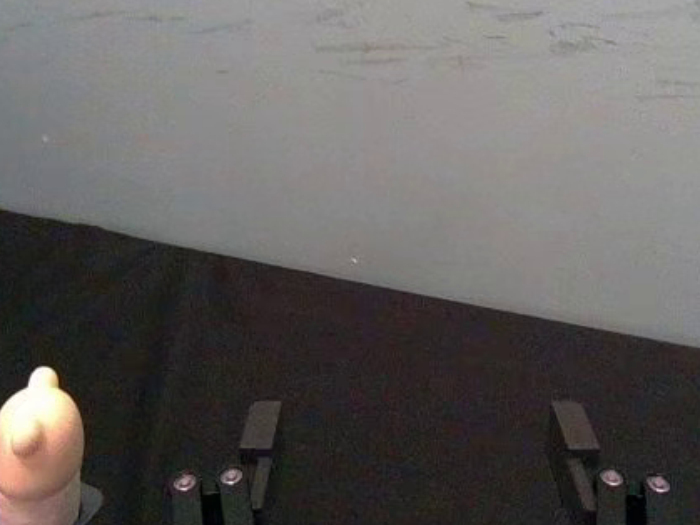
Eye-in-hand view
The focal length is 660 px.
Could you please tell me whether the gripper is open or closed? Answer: Open
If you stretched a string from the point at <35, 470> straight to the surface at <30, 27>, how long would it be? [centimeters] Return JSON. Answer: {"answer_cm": 46.3}
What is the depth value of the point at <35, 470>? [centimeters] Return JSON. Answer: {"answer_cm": 13.0}
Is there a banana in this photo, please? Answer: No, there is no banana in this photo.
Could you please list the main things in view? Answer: Gripper fingers, a rounded beige object, a black surface, a scuffed grey surface
